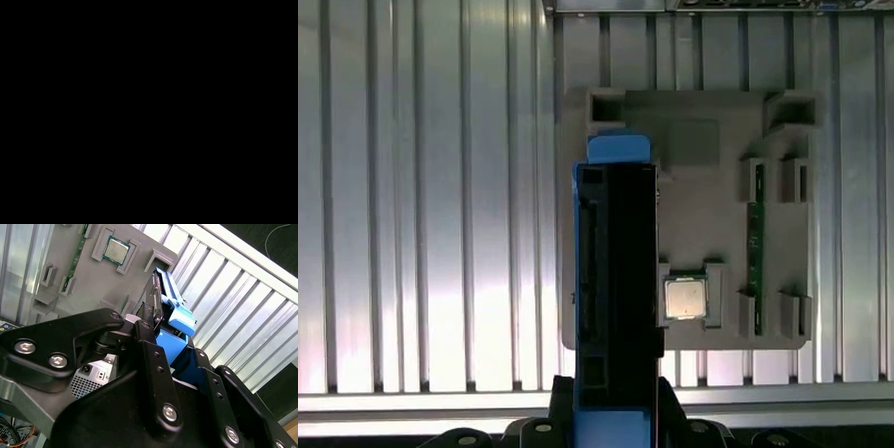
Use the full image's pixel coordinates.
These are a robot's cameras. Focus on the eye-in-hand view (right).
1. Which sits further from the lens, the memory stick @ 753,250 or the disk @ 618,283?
The memory stick, it's more distant.
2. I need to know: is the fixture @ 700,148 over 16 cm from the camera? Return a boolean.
True
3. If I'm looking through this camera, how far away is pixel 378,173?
37.0 cm, roughly.
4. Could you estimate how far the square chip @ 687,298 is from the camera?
Approximately 36.0 cm.
